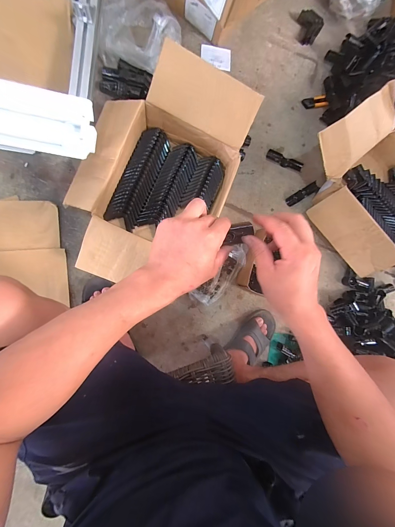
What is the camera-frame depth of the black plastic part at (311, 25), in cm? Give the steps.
Edge pixels: (310, 9), (310, 45)
Real size across the view ≈ 11.9 cm
Size in the image = 45 - 9 = 36 px
Focal length ≈ 240 px
Depth = focal length × real size / size in the image = 240 × 11.9 / 36 = 79.3 cm
